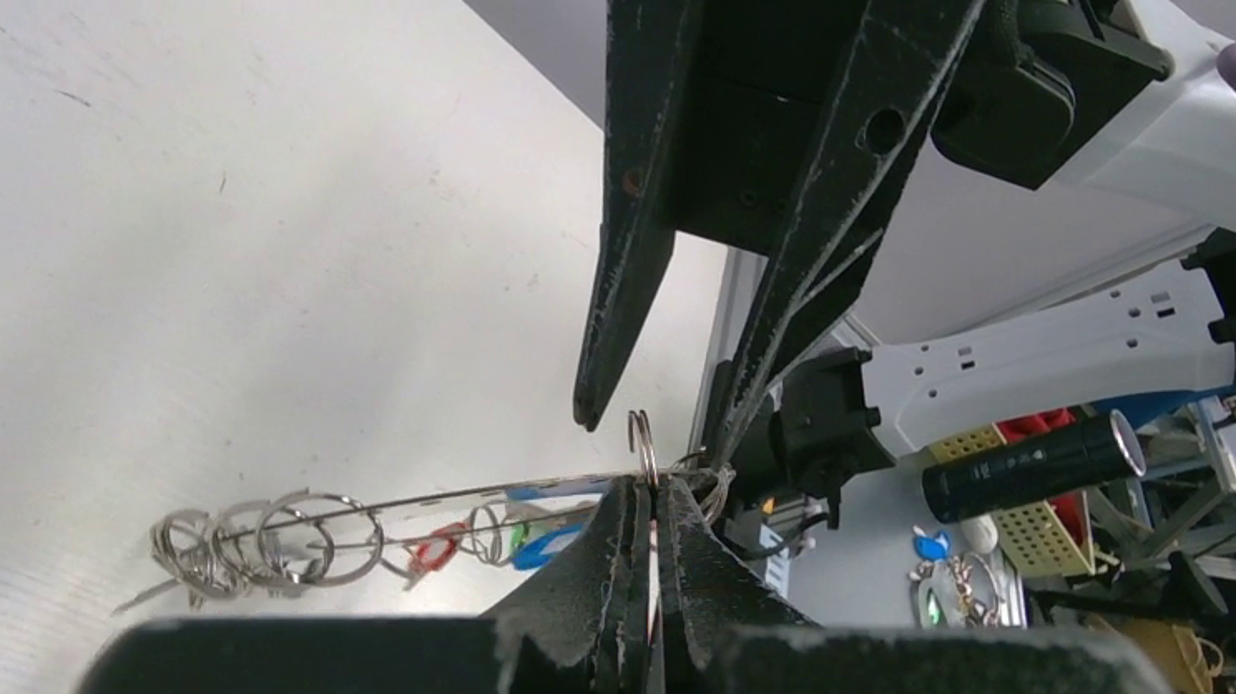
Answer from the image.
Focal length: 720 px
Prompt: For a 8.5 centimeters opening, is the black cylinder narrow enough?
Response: yes

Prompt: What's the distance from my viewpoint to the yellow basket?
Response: 88 centimeters

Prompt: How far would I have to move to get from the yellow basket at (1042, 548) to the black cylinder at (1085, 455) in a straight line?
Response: 22 centimeters

